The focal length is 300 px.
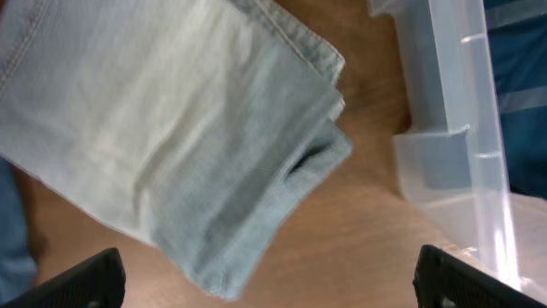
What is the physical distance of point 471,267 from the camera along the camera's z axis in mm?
75

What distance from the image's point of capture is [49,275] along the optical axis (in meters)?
0.271

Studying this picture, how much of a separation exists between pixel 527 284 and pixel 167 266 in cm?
33.8

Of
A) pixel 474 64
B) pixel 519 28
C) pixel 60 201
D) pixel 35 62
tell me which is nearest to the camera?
pixel 474 64

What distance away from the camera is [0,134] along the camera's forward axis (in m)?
0.218

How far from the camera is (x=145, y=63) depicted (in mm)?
223

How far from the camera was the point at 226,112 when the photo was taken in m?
0.224

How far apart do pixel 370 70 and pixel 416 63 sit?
3.6 centimetres

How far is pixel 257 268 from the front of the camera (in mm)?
275

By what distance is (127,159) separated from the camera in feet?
0.783

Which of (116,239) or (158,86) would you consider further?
(116,239)

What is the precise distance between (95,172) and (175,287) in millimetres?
126

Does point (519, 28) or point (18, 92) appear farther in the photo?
point (18, 92)

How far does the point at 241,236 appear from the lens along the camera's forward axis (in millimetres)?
223

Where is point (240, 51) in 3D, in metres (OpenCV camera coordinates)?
(-0.023, -0.072, 0.212)

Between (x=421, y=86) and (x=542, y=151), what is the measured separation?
0.091 metres

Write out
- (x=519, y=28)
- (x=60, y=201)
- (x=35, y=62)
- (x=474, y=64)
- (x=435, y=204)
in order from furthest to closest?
(x=60, y=201)
(x=435, y=204)
(x=35, y=62)
(x=519, y=28)
(x=474, y=64)

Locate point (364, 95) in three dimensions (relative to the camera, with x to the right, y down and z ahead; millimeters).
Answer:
(79, -51, 262)

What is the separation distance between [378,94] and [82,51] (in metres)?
0.234

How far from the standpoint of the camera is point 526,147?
198 millimetres

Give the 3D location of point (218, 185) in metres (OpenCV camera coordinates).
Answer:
(-0.041, 0.023, 0.226)

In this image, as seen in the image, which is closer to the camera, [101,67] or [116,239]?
[101,67]

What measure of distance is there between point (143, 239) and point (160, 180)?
0.057 meters
